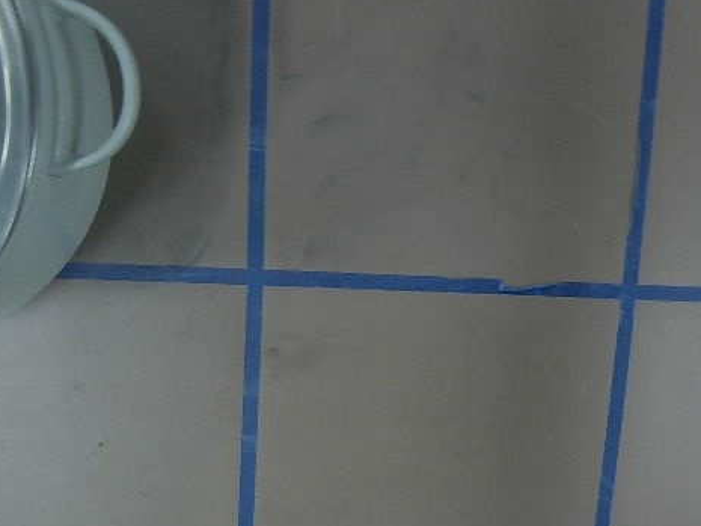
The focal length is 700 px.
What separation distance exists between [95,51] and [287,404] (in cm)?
22.9

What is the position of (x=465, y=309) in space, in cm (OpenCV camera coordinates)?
(7.2, 2.9, 43.8)

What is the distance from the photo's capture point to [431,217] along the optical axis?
16.91 inches

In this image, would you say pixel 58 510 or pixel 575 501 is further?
pixel 575 501

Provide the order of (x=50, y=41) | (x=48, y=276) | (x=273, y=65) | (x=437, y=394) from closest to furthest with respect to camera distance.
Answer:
(x=50, y=41)
(x=48, y=276)
(x=273, y=65)
(x=437, y=394)

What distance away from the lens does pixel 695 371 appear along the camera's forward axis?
1.498 ft

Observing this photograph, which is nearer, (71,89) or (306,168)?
(71,89)

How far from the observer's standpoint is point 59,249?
0.358 m

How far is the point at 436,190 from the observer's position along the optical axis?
1.404 feet

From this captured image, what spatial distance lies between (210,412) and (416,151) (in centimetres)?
20.5

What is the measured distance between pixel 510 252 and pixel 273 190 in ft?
0.496

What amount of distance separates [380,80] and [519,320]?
0.561 ft

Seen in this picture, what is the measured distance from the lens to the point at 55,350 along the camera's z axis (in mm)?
417

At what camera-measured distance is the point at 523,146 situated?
43.0 centimetres

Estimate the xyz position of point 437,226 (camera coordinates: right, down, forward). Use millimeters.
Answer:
(54, -22, 430)

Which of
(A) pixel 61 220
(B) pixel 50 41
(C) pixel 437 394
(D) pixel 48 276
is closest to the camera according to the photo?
(B) pixel 50 41

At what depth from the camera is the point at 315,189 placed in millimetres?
421

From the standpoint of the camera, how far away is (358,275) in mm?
429

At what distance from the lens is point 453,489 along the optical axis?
0.450m

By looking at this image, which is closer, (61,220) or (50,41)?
(50,41)

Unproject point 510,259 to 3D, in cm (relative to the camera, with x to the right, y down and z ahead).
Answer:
(10.0, -0.2, 43.7)

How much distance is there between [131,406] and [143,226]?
11.1cm
